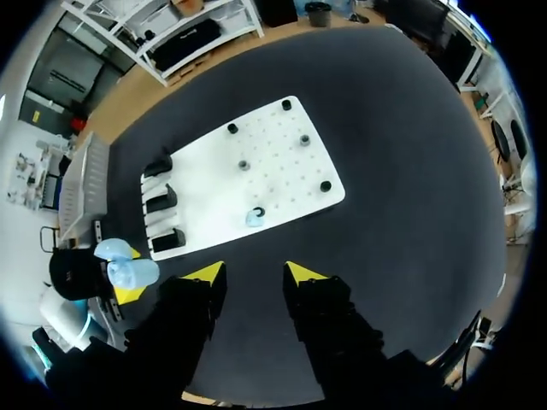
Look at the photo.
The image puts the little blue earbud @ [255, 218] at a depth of 19.3 cm.
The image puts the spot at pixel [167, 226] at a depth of 24.6 cm.
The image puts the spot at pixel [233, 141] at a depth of 23.7 cm.
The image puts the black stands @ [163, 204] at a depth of 23.2 cm.
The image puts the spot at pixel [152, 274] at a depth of 11.8 cm.
